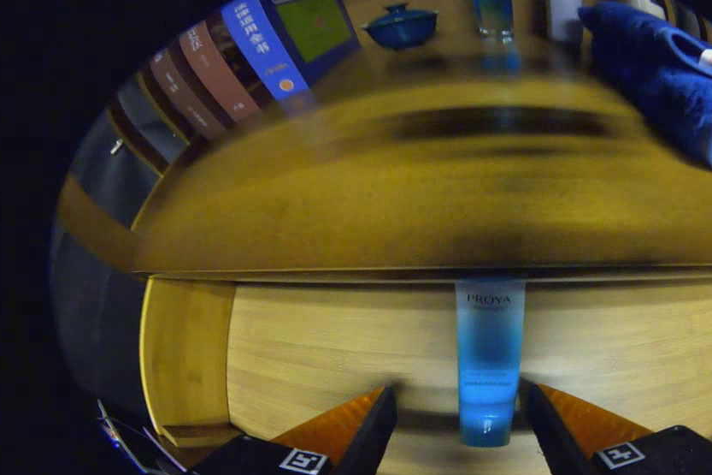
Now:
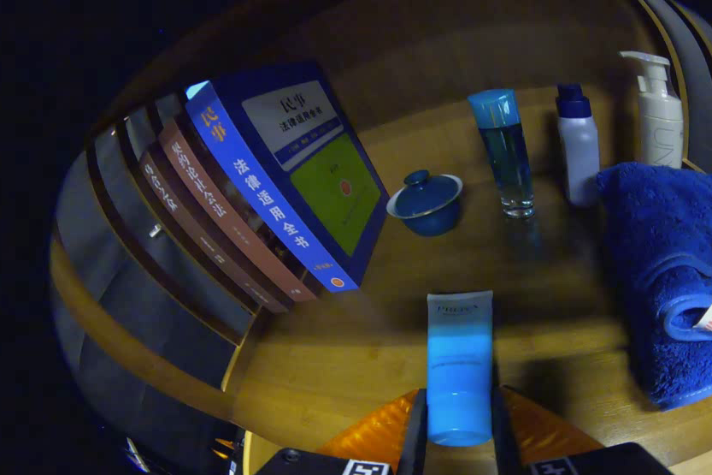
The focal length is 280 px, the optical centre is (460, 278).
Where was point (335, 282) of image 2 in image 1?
[284, 86]
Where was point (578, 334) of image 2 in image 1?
[560, 97]
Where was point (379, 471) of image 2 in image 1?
on the gripper
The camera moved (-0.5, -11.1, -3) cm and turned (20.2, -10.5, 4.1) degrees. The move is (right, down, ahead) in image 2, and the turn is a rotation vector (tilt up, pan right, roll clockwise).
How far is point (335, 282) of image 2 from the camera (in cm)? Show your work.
In image 1: (284, 86)
Lens distortion: too large to triangulate
Estimated depth ≈ 25.3 cm
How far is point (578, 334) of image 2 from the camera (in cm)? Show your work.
In image 1: (560, 97)
Lens distortion: too large to triangulate
Estimated depth ≈ 16.3 cm
